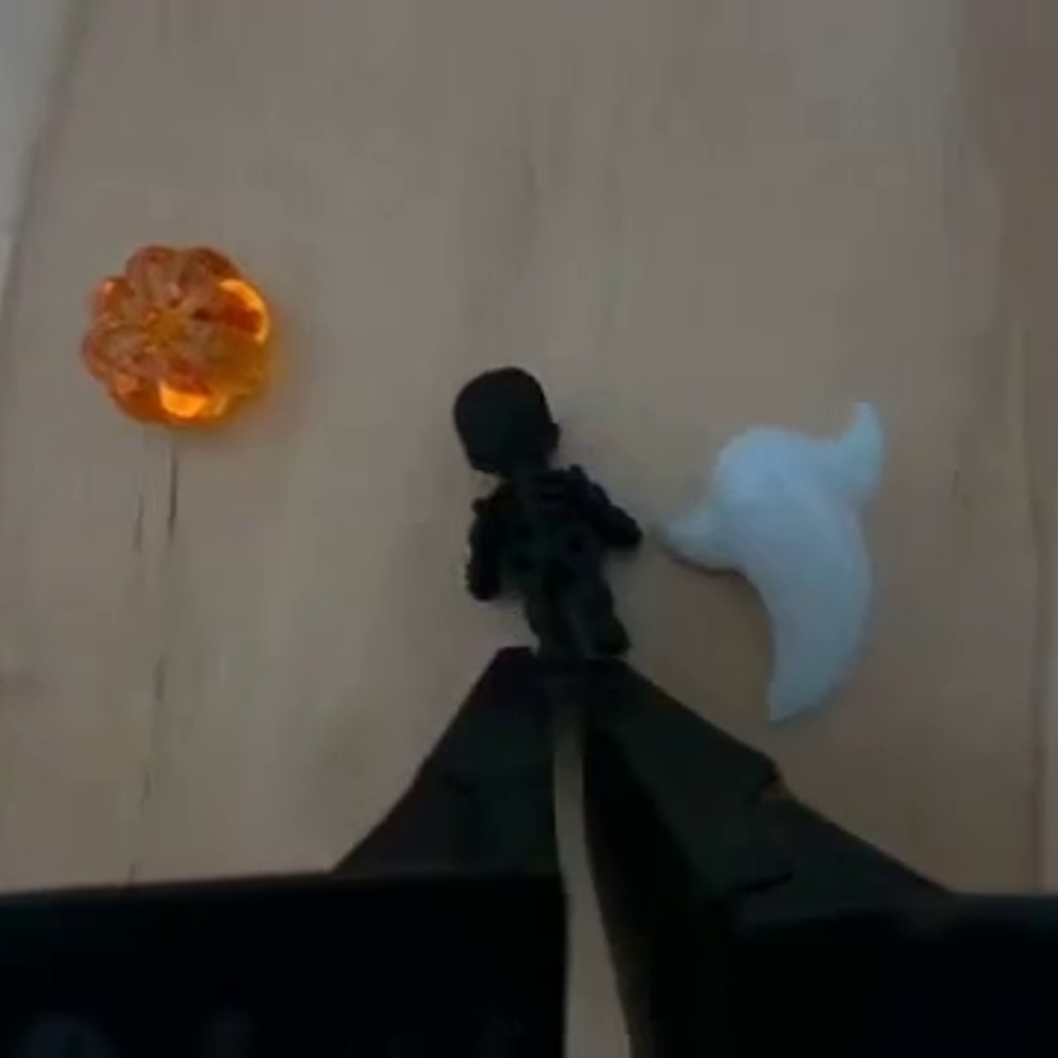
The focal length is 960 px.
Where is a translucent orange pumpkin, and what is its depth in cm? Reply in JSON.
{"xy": [180, 330], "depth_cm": 11.8}
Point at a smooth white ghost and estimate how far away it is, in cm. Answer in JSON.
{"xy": [792, 551], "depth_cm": 10.9}
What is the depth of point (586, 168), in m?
0.120
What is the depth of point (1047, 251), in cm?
11.0
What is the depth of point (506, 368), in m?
0.114
